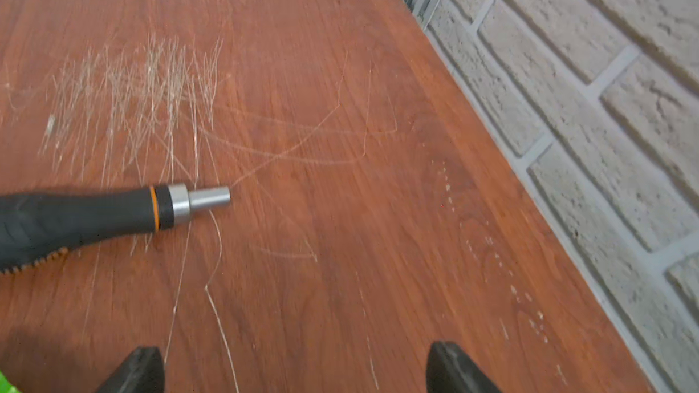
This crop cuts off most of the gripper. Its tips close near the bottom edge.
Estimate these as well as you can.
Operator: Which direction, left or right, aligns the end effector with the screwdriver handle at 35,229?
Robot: My answer: left.
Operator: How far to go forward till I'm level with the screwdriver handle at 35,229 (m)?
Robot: That'd be 0.078 m.
